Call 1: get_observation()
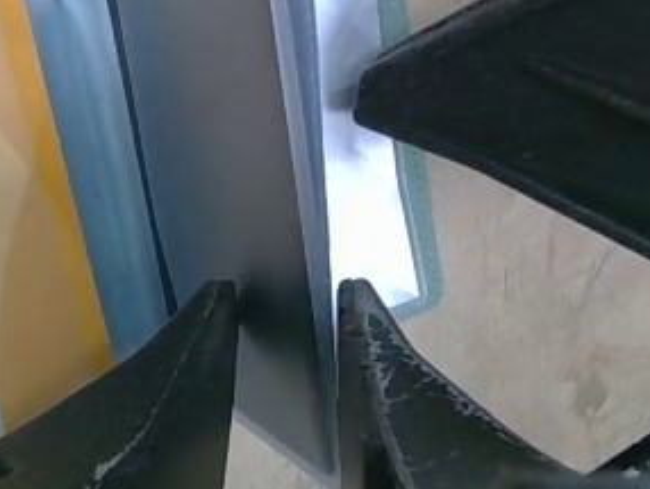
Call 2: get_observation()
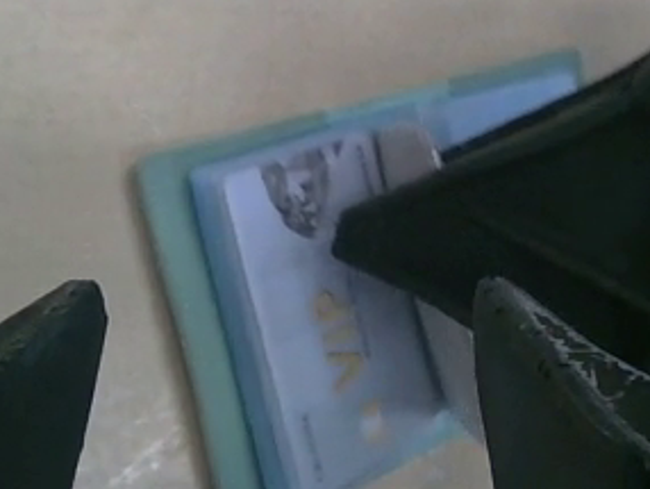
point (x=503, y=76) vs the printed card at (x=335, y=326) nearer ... The printed card at (x=335, y=326).
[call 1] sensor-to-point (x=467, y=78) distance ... 0.16 meters.
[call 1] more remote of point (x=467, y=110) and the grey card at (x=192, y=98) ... Point (x=467, y=110).
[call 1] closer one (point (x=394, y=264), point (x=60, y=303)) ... Point (x=60, y=303).
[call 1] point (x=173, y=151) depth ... 0.16 meters.
